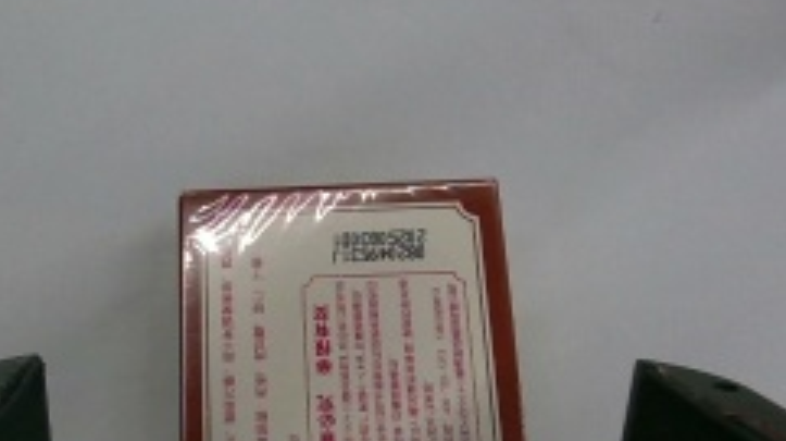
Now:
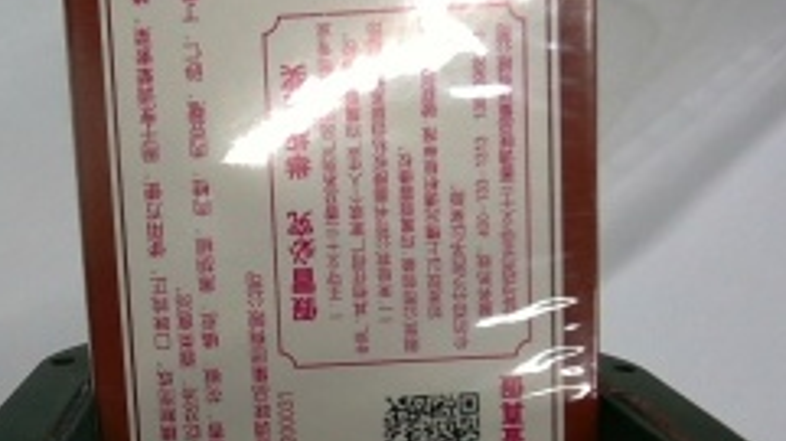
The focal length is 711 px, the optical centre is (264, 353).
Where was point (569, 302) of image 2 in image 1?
moved
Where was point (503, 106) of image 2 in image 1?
moved
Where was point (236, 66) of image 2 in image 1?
moved
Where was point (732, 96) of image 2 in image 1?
out of view
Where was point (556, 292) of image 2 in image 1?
moved
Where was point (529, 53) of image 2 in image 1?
moved
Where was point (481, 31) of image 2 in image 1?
moved
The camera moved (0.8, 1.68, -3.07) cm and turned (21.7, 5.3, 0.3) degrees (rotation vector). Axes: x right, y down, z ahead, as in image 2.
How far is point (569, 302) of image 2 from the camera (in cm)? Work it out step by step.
Match in image 1: it moved, so can't triangulate
Estimated depth ≈ 7.2 cm
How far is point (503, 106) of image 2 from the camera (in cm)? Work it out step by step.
Match in image 1: it moved, so can't triangulate
Estimated depth ≈ 7.0 cm
